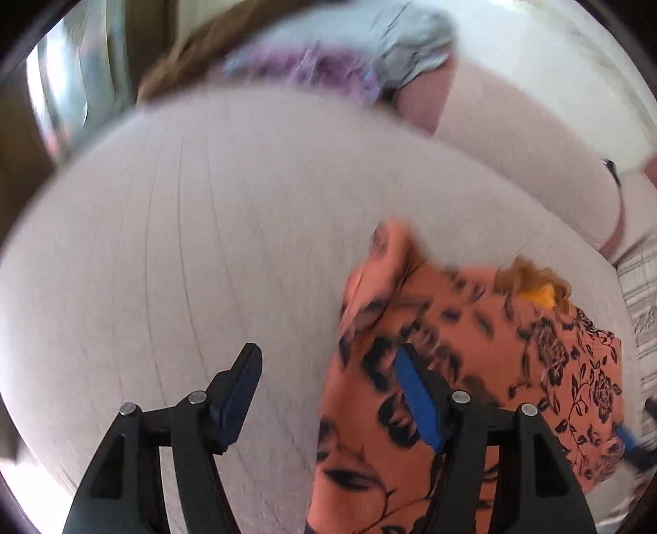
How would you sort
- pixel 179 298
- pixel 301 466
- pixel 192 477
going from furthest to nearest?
pixel 179 298 > pixel 301 466 > pixel 192 477

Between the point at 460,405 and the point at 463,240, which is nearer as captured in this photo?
the point at 460,405

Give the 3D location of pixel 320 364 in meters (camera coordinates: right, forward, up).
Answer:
(-0.004, 0.175, -0.062)

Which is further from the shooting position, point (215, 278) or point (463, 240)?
point (463, 240)

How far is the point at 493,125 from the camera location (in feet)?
1.17

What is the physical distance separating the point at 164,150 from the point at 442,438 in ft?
1.36

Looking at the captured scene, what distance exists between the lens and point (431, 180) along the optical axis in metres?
0.32

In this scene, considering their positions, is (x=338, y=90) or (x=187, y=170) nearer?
(x=187, y=170)

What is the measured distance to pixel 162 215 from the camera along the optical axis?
21.8cm

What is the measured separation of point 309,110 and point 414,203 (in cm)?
26.3

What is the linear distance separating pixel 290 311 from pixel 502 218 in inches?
13.25

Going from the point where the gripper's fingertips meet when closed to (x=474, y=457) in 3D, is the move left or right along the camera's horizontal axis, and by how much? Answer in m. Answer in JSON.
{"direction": "right", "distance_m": 0.039}

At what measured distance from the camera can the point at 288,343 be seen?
0.588 ft

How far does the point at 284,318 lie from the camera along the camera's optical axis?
7.44 inches

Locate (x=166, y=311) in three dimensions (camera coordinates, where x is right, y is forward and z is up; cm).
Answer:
(-12.7, 17.2, -2.6)

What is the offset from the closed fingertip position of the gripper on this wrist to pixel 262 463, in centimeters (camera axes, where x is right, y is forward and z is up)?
(-4.2, 0.1, -8.9)

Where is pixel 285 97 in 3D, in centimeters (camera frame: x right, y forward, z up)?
(-7.8, 39.6, 34.9)

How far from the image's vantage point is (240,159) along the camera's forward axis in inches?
10.95

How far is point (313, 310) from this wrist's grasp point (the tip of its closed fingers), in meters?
0.07

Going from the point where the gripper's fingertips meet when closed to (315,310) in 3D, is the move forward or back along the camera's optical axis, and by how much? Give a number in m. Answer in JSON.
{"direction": "forward", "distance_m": 0.066}

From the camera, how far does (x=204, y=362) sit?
160 mm

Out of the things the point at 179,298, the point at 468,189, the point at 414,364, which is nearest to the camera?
the point at 414,364

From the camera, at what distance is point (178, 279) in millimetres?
188

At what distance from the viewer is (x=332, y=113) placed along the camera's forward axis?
1.246ft

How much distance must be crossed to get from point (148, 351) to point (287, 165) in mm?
246

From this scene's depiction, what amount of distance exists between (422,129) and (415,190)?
0.24 meters

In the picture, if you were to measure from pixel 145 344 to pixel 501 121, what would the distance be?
64.6cm
